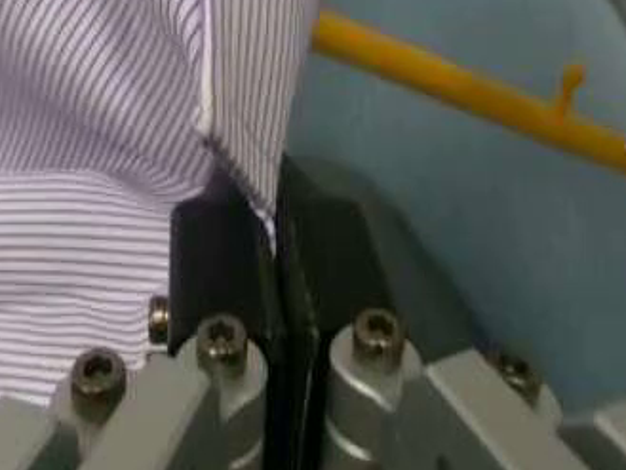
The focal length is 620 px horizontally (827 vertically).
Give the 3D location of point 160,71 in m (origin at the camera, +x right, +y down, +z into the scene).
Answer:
(-0.034, -0.027, 0.134)

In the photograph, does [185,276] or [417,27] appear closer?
[185,276]

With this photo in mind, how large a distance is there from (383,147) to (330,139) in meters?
0.068

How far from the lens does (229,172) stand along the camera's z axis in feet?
0.403

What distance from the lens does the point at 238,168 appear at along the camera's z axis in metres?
0.121

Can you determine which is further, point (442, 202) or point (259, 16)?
point (442, 202)

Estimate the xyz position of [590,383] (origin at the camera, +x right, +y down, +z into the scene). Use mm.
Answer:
(200, 80, 510)

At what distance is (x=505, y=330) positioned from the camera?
22.63 inches

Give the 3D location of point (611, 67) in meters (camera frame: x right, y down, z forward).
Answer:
(0.198, -0.086, 0.462)

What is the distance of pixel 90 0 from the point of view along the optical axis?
0.138m

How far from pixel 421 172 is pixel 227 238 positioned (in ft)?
1.755

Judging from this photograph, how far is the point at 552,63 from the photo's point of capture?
497mm

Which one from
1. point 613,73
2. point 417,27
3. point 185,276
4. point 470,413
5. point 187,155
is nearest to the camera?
point 470,413

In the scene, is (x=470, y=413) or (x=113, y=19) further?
(x=113, y=19)

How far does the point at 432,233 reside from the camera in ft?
2.080

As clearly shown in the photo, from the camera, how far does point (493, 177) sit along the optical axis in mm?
561

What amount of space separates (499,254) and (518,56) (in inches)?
4.99

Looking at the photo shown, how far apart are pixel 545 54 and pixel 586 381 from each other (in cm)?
18.5

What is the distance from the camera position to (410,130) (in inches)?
25.13

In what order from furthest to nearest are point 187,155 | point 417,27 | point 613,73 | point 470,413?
point 417,27 > point 613,73 > point 187,155 > point 470,413

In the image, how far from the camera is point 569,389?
1.733 feet

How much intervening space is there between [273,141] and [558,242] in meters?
0.435

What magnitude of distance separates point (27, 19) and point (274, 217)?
0.238 feet
